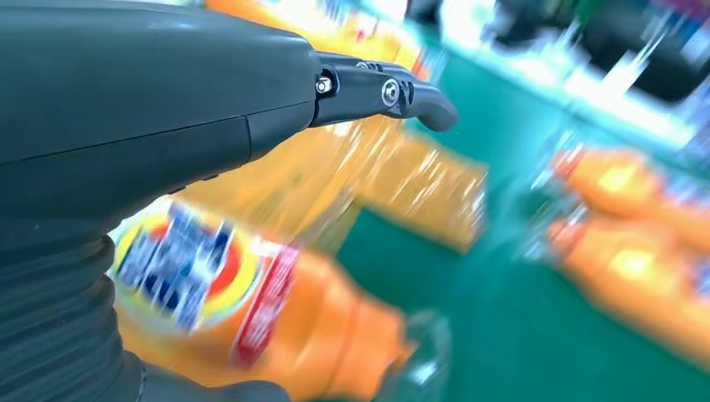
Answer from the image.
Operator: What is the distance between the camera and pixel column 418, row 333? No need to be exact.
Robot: 26 centimetres
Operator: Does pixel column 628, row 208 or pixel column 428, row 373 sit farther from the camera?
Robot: Pixel column 628, row 208
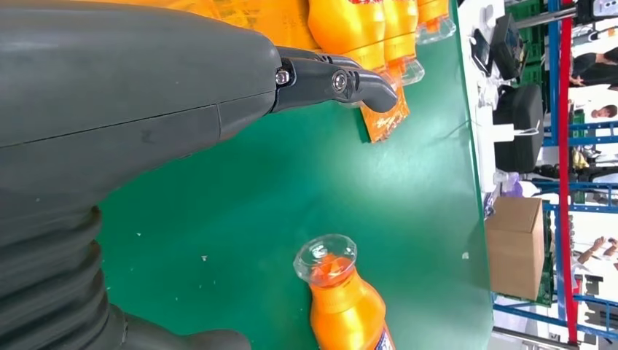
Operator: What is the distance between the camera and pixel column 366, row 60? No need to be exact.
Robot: 30 centimetres
